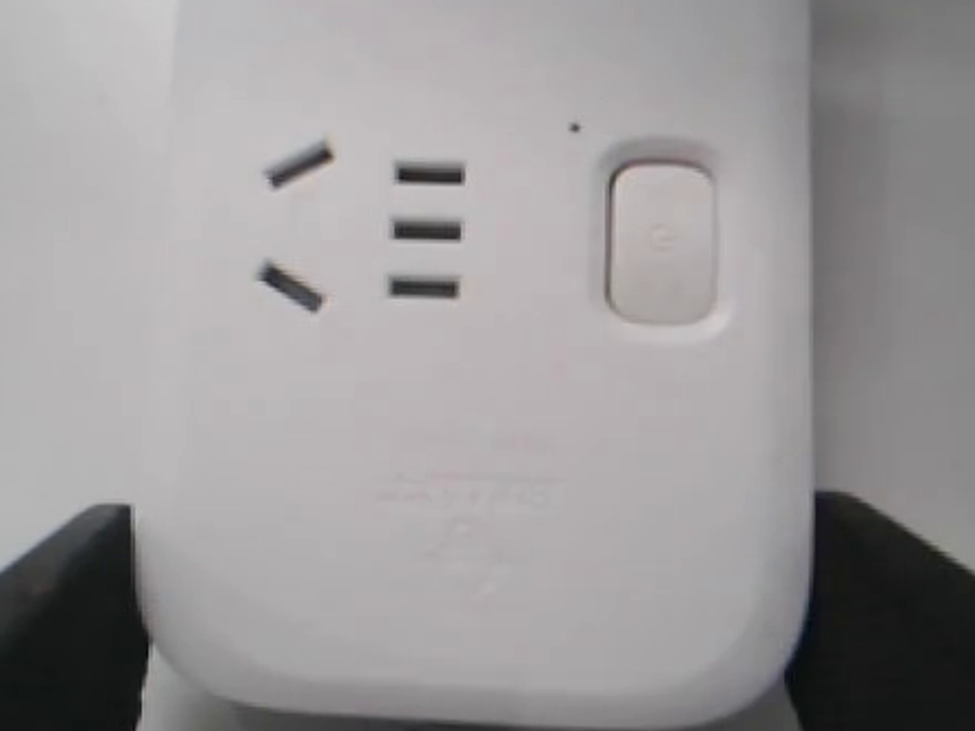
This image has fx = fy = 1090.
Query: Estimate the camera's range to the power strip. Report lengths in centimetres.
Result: 11.0 cm.
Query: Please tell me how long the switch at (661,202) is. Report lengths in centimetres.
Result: 1.7 cm.
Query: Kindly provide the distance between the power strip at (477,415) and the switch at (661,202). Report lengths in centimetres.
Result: 2.9 cm.
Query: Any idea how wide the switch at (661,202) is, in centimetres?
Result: 1.1 cm.
